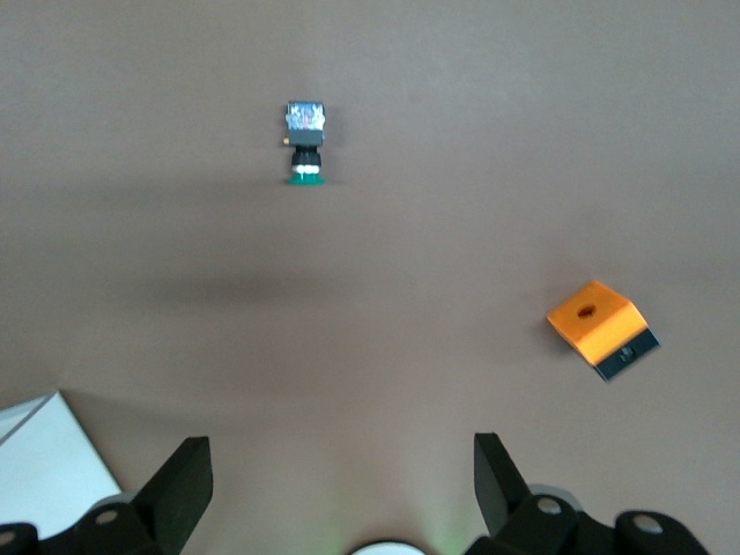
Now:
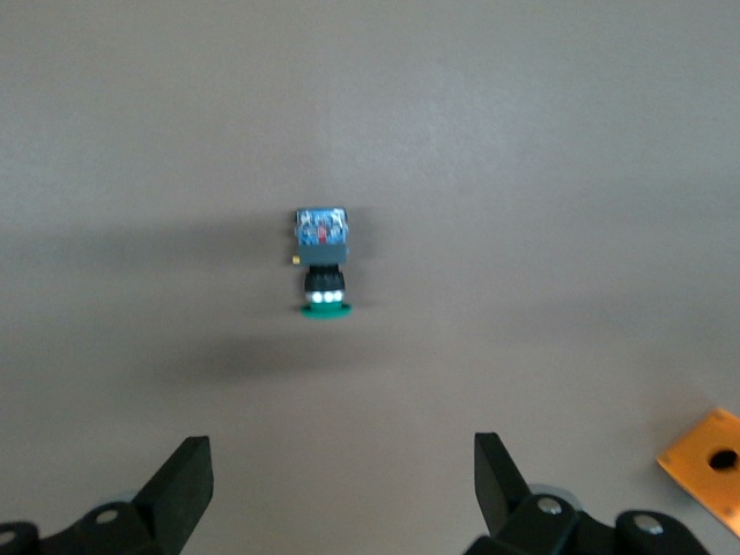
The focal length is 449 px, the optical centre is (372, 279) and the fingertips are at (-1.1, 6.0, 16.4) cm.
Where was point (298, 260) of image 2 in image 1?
[288, 141]
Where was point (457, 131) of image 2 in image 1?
[410, 51]
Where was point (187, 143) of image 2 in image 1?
[207, 47]
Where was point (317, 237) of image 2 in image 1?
[302, 123]
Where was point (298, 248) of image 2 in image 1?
[288, 131]
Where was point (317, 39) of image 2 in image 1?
out of view
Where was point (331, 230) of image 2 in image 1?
[312, 119]
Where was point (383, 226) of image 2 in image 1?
[352, 122]
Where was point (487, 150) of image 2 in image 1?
[432, 68]
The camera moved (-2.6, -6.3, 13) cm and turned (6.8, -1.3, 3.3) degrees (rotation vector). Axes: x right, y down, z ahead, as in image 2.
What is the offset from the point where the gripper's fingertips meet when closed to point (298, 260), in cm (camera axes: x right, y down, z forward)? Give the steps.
Same point in image 1: (288, 141)
Lens distortion: small
With the camera's turn undone = (288, 141) rotated by (-6.8, 1.3, -3.3) degrees = (295, 202)
Disparity in y = 202 - 260 = -58 px
Pixels from centre = 202 - 279 = -77 px
Depth = (focal length * move down - pixels from centre * move ahead) / disparity = (449 * (-6.3) - (-77) * 13) / (-58) = (-2828.7 - (-1001)) / (-58) = -1827.7 / (-58) = 31.5 cm
Right of the camera = (x - centre x) * depth / focal length = (298 - 372) * 31.5 / 449 = -5.2 cm
Down from the camera = (y - centre y) * depth / focal length = (260 - 279) * 31.5 / 449 = -1.3 cm
From the fingertips = (right, down, depth) - fingertips = (-5.2, -1.3, 31.5) - (-1.1, 6.0, 16.4) = (-4.1, -7.3, 15.1) cm
Would closing now pinch that exact spot? no
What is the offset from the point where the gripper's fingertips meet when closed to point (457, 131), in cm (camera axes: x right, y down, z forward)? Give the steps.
Same point in image 1: (410, 51)
Lens distortion: small
With the camera's turn undone = (410, 51) rotated by (-6.8, 1.3, -3.3) degrees = (407, 112)
Disparity in x = 407 - 457 = -50 px
Pixels from centre = 407 - 372 = 35 px
Depth = (focal length * move right - pixels from centre * move ahead) / disparity = (449 * (-2.6) - 35 * 13) / (-50) = (-1167.4 - 455) / (-50) = -1622.4 / (-50) = 32.4 cm
Right of the camera = (x - centre x) * depth / focal length = (457 - 372) * 32.4 / 449 = 6.1 cm
Down from the camera = (y - centre y) * depth / focal length = (131 - 279) * 32.4 / 449 = -10.7 cm
From the fingertips = (right, down, depth) - fingertips = (6.1, -10.7, 32.4) - (-1.1, 6.0, 16.4) = (7.2, -16.7, 16.0) cm
Would closing now pinch that exact spot? no
